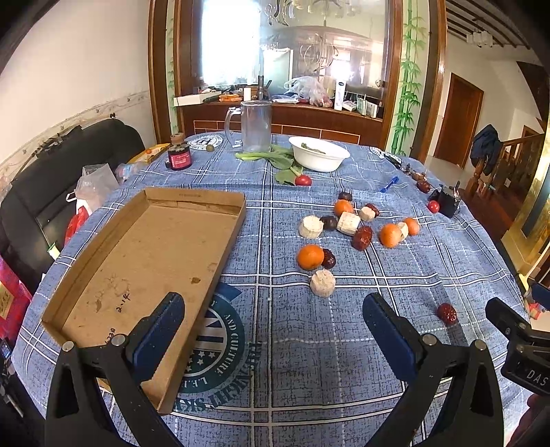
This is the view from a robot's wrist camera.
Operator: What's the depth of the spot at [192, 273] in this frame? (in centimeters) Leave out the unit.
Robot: 24.5
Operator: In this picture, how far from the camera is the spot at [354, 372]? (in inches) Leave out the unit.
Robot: 6.3
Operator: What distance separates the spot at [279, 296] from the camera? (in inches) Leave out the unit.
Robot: 9.1
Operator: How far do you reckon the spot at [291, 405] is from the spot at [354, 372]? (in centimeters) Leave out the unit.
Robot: 6.9
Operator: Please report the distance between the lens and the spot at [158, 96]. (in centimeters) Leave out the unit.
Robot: 110.8
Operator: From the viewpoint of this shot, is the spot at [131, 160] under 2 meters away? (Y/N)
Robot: Y
